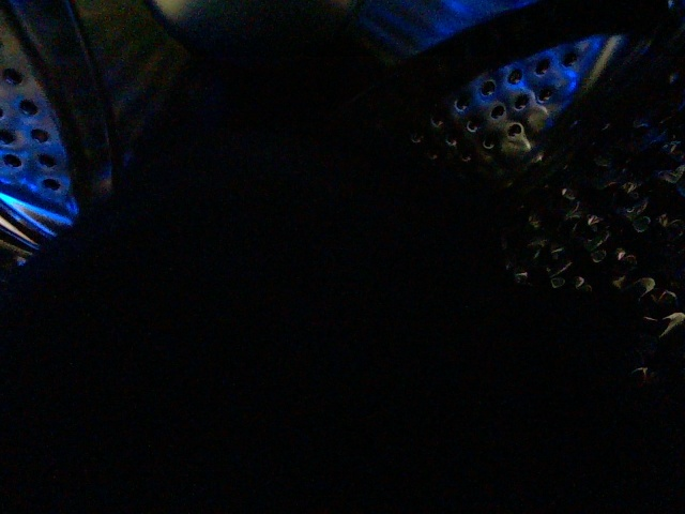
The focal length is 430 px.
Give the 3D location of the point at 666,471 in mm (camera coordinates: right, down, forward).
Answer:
(51, 33, 67)

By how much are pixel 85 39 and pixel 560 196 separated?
30.9cm

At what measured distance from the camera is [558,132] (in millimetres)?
303

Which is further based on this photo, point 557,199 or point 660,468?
point 557,199

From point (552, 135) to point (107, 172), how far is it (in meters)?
0.297

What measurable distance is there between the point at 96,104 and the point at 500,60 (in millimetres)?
238

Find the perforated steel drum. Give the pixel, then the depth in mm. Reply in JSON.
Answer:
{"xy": [515, 95], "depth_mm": 291}

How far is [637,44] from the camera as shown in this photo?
0.262 m

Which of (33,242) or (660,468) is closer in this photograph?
(660,468)

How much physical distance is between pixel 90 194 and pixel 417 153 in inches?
8.62

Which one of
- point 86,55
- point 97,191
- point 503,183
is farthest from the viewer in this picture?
point 503,183

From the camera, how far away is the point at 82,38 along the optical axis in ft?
0.659

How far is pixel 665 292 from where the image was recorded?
0.826ft

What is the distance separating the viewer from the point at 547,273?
0.302 metres

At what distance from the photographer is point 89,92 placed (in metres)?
0.220

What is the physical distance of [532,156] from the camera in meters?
0.315

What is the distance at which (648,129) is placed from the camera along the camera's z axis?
0.274m

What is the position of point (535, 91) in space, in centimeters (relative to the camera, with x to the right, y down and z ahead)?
(13.2, -11.7, 28.8)
